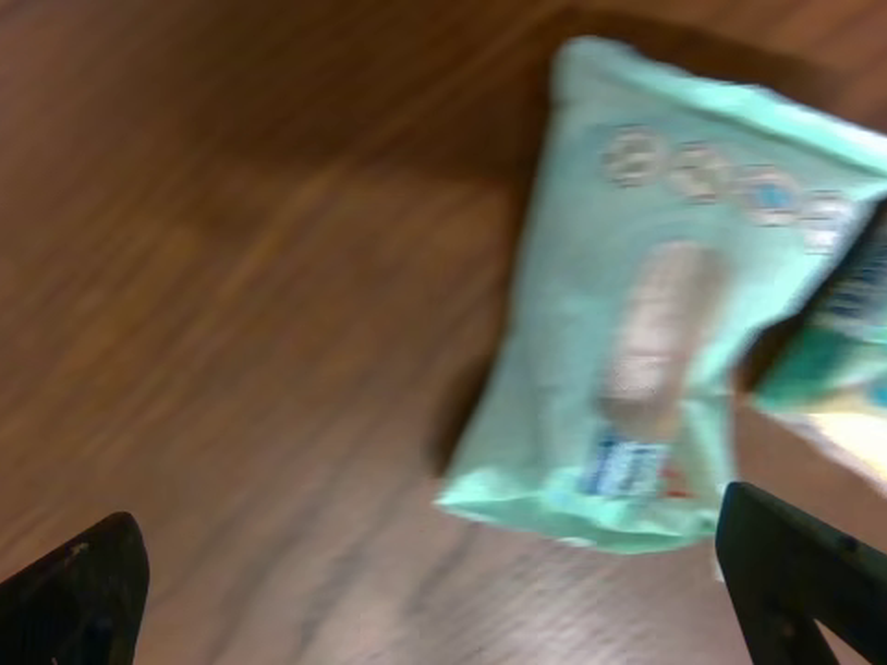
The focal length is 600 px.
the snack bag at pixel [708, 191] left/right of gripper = right
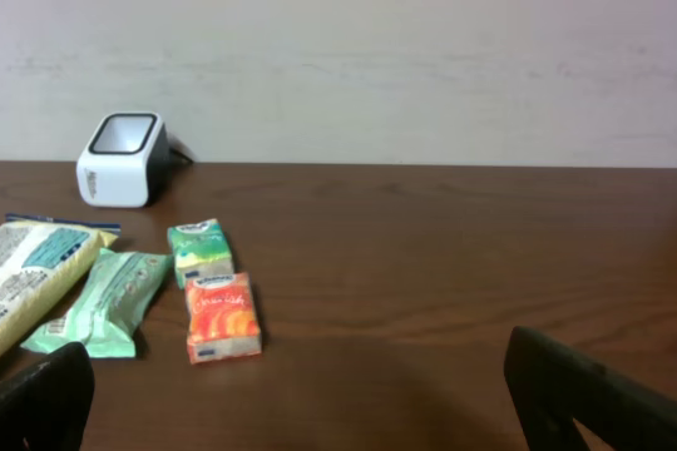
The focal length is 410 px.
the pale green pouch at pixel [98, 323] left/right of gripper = left
